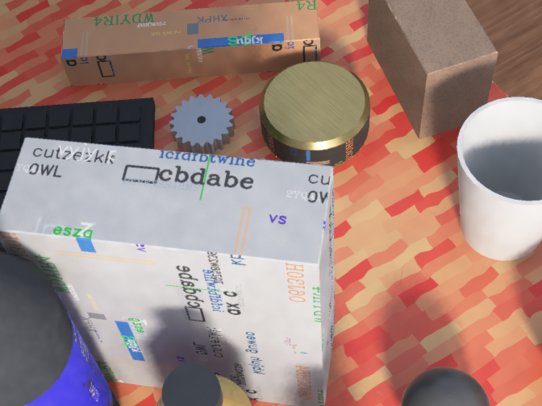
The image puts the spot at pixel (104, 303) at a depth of 0.551 meters.
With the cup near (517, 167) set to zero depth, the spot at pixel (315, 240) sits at -0.224 meters.
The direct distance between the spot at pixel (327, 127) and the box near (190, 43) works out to 0.137 meters.
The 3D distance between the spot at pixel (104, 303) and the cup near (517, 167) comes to 0.321 meters.
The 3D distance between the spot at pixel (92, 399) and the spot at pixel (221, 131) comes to 0.263 meters.
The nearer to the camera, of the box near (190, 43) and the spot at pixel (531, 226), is the spot at pixel (531, 226).
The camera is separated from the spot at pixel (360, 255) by 0.708 meters.
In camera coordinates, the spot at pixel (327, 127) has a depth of 0.726 meters.
